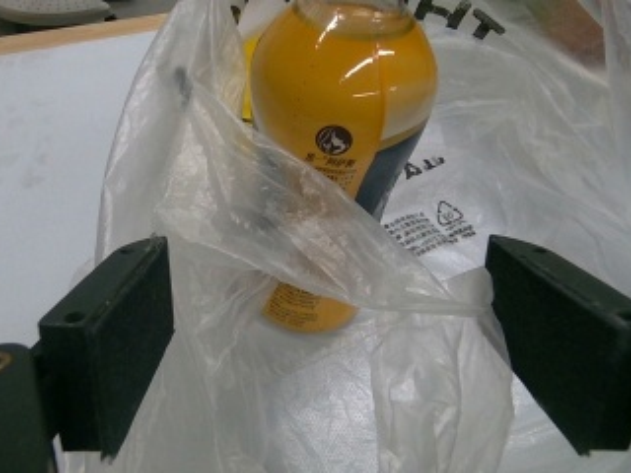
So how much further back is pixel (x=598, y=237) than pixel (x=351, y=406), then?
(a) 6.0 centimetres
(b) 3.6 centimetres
(a)
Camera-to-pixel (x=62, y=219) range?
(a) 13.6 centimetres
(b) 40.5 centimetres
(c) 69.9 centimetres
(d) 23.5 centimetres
(d)
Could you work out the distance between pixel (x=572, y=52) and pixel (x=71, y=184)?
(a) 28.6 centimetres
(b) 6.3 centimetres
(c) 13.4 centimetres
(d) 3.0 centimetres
(a)
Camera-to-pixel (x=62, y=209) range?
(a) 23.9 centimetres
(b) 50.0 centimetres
(a)
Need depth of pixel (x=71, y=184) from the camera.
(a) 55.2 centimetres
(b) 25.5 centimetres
(b)
